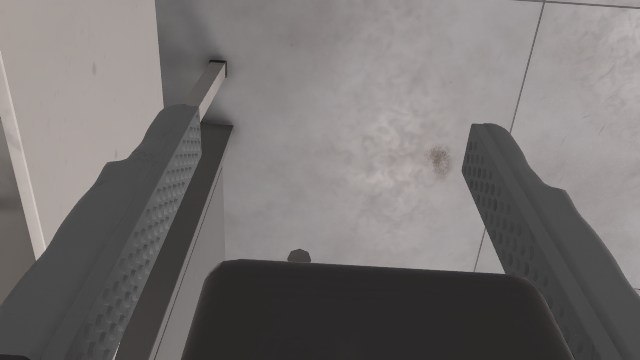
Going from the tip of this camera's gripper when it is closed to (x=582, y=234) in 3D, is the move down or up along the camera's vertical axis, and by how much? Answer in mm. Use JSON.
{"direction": "down", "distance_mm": 24}

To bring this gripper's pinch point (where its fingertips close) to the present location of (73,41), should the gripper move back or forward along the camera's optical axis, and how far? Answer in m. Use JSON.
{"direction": "forward", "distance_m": 0.194}

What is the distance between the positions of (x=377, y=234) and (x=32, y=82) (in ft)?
3.690

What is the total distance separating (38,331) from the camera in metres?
0.082

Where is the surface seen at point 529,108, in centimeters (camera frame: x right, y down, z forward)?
(45.8, -15.6, 119.8)

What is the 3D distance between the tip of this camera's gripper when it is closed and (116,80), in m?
0.345

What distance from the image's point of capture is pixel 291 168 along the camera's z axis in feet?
4.201

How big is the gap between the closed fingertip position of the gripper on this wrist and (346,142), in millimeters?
1081

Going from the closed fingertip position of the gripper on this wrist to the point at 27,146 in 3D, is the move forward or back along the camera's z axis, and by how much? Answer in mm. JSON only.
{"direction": "forward", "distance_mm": 133}

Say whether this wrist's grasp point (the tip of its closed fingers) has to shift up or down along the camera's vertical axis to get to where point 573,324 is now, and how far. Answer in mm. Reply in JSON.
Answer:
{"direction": "down", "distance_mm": 38}

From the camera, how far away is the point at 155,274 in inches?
30.58

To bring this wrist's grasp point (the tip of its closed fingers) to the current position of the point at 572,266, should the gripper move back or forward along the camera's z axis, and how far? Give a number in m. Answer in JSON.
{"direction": "back", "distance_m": 0.063}

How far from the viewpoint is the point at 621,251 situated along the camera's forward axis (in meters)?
1.387

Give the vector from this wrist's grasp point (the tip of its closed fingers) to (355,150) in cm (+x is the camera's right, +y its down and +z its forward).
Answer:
(7.7, -5.5, 108.7)

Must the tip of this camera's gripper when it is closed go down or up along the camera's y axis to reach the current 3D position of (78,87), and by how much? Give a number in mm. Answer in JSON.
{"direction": "up", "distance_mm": 50}

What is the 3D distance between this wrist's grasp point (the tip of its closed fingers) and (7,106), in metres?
0.203

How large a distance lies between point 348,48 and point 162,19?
0.383 metres

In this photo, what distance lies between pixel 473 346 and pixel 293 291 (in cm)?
1.5

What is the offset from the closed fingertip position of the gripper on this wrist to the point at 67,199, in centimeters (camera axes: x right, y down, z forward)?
(-17.0, 2.5, 19.2)

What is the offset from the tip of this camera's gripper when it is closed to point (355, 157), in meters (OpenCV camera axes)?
(0.078, -0.039, 1.096)
